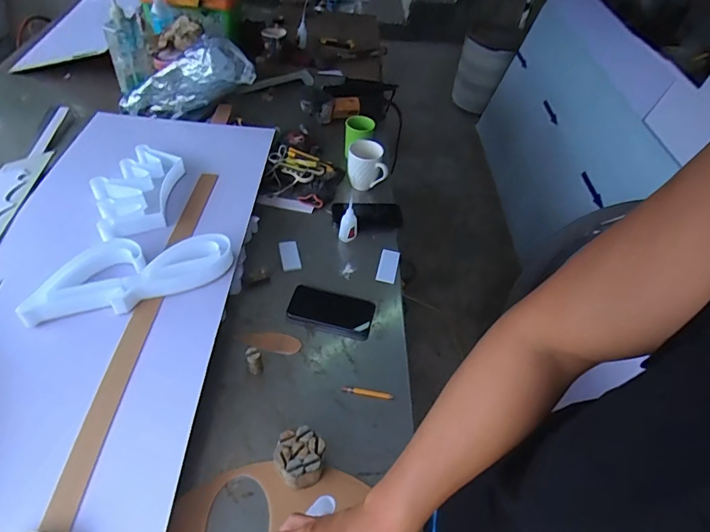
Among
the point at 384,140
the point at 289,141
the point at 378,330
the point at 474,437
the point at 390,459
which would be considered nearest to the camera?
the point at 474,437

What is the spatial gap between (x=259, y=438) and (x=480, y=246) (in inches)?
62.82

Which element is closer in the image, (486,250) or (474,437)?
(474,437)

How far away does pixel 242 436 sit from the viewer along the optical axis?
2.274 feet

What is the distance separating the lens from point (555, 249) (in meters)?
1.476

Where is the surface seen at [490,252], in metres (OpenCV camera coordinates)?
(0.633, -0.065, 2.082)

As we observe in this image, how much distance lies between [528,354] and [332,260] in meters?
0.621

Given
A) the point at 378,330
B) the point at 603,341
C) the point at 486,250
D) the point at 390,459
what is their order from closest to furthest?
the point at 603,341, the point at 390,459, the point at 378,330, the point at 486,250

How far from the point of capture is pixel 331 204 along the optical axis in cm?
106.0

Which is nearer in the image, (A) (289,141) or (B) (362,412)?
(B) (362,412)

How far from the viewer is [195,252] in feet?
2.685

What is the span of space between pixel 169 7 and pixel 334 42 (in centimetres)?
55.0

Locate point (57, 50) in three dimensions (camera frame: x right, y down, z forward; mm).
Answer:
(-883, -638, 1322)

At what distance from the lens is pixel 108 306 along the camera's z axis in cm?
74.6

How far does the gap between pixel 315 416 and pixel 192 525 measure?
8.93 inches

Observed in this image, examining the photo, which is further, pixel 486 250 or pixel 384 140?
pixel 486 250

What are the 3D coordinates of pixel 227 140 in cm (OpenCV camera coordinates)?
(-34.2, -33.4, 118.8)

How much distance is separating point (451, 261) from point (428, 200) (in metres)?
0.313

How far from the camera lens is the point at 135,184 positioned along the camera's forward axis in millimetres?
956

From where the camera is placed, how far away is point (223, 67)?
111.5 centimetres

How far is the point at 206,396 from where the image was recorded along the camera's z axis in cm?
72.1

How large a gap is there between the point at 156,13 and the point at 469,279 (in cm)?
150.8

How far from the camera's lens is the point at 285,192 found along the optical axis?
107.6cm
